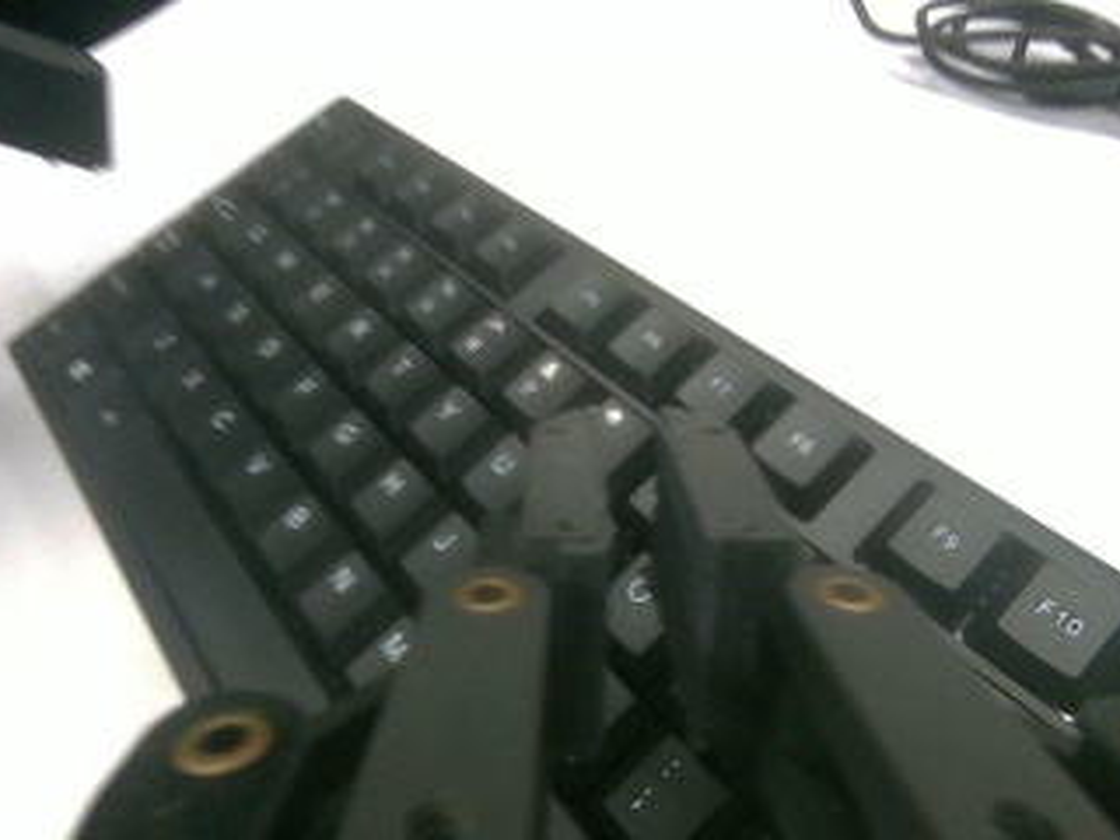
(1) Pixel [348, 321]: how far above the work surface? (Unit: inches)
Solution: 0.8 inches
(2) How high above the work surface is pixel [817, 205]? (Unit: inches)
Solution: 0.0 inches
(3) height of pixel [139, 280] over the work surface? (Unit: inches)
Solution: 0.7 inches
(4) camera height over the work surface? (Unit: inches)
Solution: 5.8 inches
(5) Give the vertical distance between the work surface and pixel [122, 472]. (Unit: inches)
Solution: 0.7 inches
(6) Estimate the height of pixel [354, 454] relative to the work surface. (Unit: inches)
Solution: 0.8 inches
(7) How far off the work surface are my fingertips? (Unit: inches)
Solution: 2.0 inches
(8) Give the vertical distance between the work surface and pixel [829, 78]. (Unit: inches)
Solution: 0.0 inches
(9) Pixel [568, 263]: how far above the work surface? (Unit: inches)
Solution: 0.8 inches
